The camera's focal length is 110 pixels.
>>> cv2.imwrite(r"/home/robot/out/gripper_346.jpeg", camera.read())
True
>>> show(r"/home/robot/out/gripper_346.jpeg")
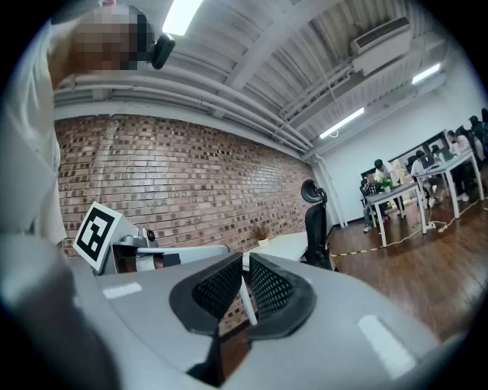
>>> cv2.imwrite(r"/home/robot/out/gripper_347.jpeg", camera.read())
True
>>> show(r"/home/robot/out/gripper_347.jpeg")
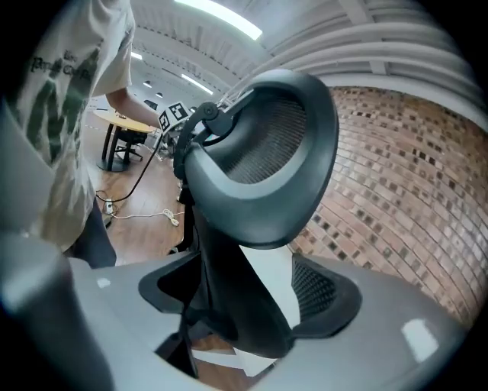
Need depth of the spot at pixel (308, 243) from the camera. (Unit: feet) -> around 2.1 ft
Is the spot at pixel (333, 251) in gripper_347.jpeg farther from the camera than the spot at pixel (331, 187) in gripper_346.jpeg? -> no
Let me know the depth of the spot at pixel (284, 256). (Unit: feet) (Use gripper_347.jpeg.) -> around 2.0 ft
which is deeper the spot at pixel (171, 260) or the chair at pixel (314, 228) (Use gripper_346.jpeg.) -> the chair at pixel (314, 228)
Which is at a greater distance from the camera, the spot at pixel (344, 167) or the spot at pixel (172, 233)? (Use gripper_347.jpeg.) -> the spot at pixel (172, 233)
